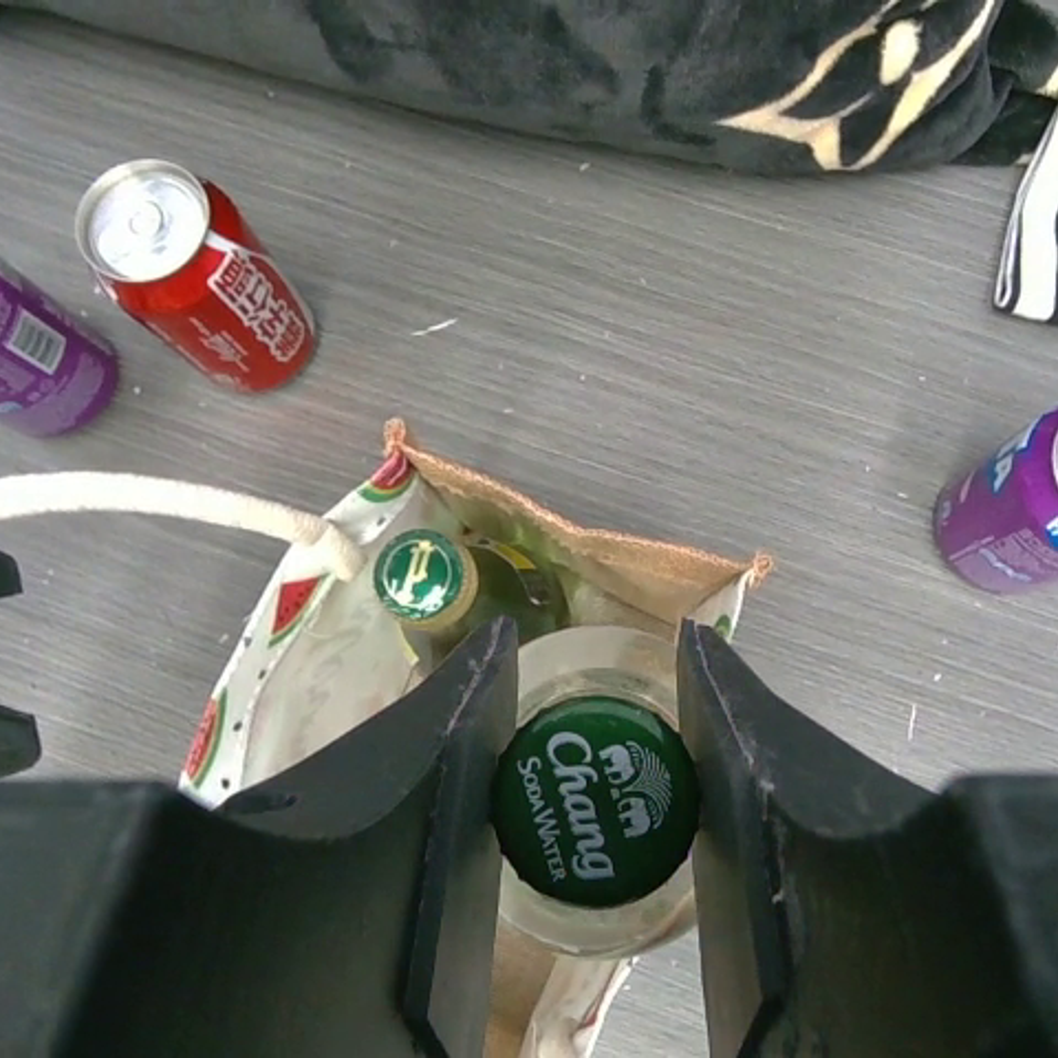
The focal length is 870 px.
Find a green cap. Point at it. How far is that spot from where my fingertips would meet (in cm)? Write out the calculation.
Where the fingertips would meet: pixel (597, 643), depth ~ 14.9 cm
Green cap: pixel (594, 781), depth ~ 11.3 cm
Ahead = object depth - fingertip depth = 11.3 - 14.9 = -3.6 cm
Right of the fingertips ~ 0.0 cm
Down from the fingertips ~ 1.4 cm
Distance = sqrt(ahead**2 + right**2 + down**2) = sqrt((-3.6)**2 + 0.0**2 + 1.4**2) = 3.9 cm
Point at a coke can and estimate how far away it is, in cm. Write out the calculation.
Pixel: (168, 243)
Edge pixels: (100, 177), (296, 373)
Apparent span = sqrt((296 - 100)**2 + (373 - 177)**2) = 277 px
True span ~ 11.9 cm
Depth = focal length * true span / apparent span = 870 * 11.9 / 277 = 37.4 cm
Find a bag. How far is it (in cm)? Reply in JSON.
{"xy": [309, 671], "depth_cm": 31.0}
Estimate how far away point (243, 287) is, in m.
0.369
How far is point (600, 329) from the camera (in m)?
0.454
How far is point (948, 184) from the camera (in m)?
0.469
